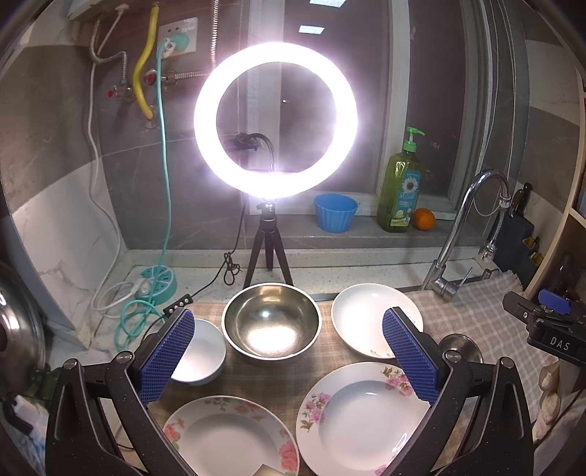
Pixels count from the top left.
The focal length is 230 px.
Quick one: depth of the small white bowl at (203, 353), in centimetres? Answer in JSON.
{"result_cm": 30.4}
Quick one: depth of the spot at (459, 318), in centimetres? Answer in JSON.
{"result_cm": 38.0}
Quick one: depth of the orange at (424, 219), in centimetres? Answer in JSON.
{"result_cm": 56.3}
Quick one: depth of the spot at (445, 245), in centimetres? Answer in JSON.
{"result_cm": 40.3}
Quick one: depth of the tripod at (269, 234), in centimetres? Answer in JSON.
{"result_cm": 42.2}
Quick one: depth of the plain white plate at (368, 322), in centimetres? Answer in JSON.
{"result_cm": 38.8}
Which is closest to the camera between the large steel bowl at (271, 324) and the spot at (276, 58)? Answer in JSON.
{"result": "spot at (276, 58)"}
